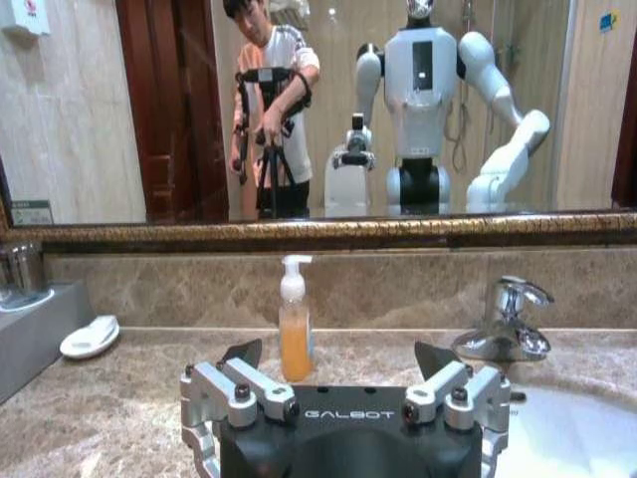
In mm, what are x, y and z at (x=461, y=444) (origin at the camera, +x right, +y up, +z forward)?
(48, -52, 109)

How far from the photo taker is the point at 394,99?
119.0 centimetres

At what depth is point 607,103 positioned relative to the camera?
169.6 centimetres

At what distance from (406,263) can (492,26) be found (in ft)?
8.097

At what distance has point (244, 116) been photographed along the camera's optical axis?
5.117ft

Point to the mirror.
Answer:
[149, 99]

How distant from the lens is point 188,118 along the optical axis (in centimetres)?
182.0

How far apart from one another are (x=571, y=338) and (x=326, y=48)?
2.443 m

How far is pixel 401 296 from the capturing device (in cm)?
60.8

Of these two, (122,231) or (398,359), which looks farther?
(122,231)

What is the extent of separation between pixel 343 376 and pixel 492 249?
31.8cm

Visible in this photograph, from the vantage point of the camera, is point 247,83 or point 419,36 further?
point 247,83

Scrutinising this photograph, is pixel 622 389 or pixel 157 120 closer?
pixel 622 389

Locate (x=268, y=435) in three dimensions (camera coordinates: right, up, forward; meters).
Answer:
(-0.019, -0.053, 0.117)

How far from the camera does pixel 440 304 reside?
603 mm

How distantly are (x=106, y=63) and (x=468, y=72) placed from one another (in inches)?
49.17

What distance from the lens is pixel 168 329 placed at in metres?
0.661

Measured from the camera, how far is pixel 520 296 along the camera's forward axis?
1.612ft
